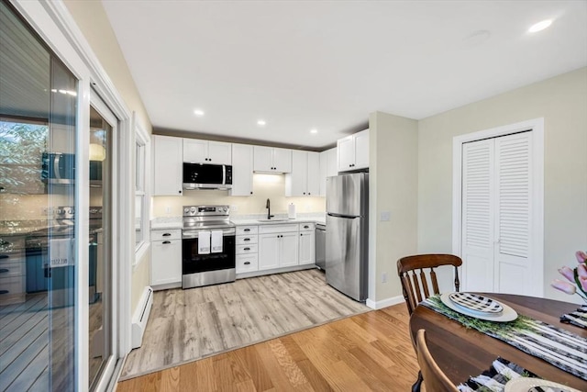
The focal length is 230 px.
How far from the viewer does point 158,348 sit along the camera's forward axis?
2.02 m

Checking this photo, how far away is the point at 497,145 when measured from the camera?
241cm

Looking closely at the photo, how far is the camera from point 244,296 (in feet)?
10.2

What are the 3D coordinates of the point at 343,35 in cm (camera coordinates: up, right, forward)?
(107, 33, 152)

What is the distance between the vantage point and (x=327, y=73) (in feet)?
6.53

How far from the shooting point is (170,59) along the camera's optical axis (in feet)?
5.88

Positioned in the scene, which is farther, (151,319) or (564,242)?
(151,319)

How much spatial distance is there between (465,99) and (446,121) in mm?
366

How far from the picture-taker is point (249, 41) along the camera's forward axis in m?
1.59

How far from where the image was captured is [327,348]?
80.8 inches

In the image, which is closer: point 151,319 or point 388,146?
point 151,319

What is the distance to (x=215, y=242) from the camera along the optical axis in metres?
3.45

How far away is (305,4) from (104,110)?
146 centimetres

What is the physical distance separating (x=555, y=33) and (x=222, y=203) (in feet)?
13.7

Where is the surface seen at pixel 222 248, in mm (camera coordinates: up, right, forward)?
(-804, -1093, 3504)

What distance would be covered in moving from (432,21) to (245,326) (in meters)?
2.96

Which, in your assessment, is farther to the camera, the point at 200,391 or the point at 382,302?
the point at 382,302

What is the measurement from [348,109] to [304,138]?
4.52 feet

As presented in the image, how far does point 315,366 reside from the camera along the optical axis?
72.2 inches

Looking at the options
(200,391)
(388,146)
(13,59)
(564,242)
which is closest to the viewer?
(13,59)

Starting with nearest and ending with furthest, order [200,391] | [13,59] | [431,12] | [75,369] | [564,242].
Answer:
[13,59] → [75,369] → [431,12] → [200,391] → [564,242]

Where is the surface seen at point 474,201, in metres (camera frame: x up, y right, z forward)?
(-0.06, 2.07, 2.60)

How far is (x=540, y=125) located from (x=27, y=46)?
342 centimetres
